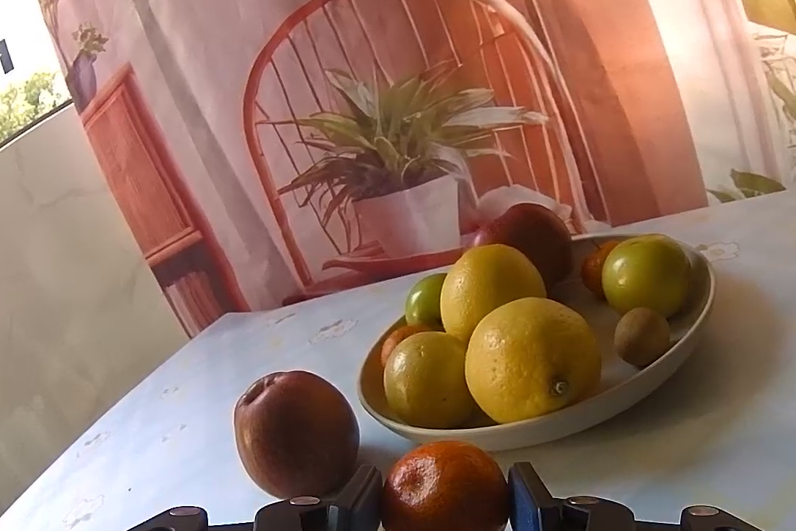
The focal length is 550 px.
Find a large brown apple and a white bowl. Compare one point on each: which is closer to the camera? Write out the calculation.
Large brown apple: pixel (528, 226), depth: about 31.4 cm
White bowl: pixel (622, 386), depth: about 19.7 cm
Comparison: 19.7 < 31.4
Closer: white bowl
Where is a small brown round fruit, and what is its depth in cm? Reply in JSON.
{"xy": [443, 502], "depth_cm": 11.9}
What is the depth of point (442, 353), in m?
0.243
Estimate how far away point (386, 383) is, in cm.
25.3
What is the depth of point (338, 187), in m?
0.643
